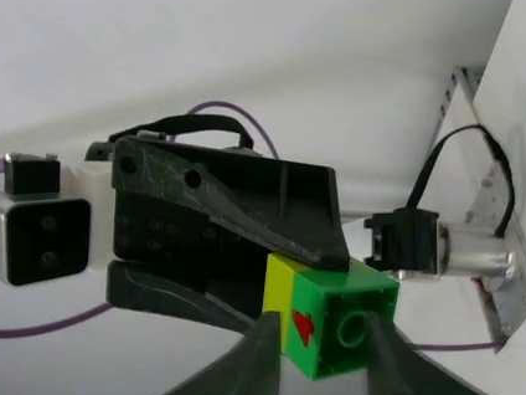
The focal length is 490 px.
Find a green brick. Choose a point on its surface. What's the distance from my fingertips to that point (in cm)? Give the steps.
Where the fingertips would meet: at (323, 319), depth ~ 14.9 cm
Green brick: at (330, 301), depth ~ 15.4 cm
Ahead = object depth - fingertip depth = 15.4 - 14.9 = 0.5 cm
Right of the fingertips ~ 0.2 cm
Down from the fingertips ~ -0.5 cm
Total distance = sqrt(ahead**2 + right**2 + down**2) = sqrt(0.5**2 + 0.2**2 + (-0.5)**2) = 0.7 cm
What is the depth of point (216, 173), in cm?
22.0
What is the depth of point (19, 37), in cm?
71.3
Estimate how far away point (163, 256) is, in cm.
24.2
